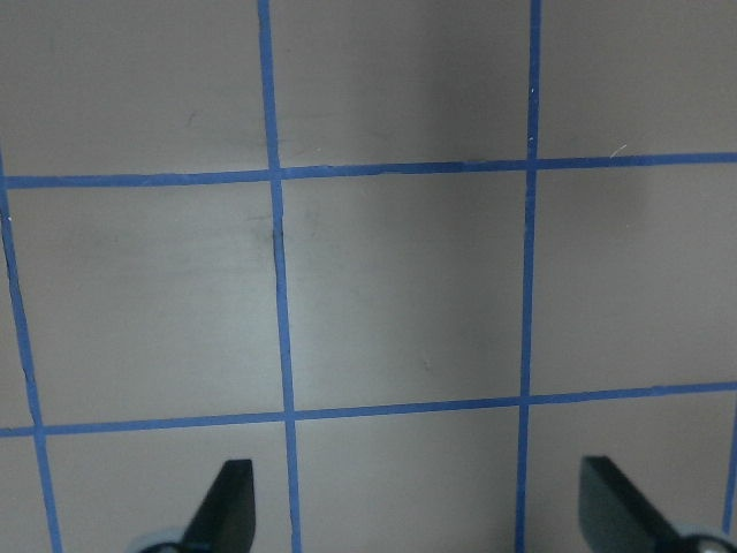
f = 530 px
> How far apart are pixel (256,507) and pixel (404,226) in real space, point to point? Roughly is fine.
Best guess: 323 millimetres.
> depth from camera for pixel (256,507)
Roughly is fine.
Somewhere near 544 millimetres.
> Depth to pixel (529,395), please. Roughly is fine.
538 millimetres from the camera.
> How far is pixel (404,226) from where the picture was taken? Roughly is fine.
I'd say 505 millimetres.
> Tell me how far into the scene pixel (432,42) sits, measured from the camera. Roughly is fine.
It's 476 millimetres away.
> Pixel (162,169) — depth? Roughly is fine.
It's 484 millimetres away.
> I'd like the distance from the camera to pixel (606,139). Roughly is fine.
Roughly 498 millimetres.
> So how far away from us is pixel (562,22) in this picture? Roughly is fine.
Maybe 477 millimetres.
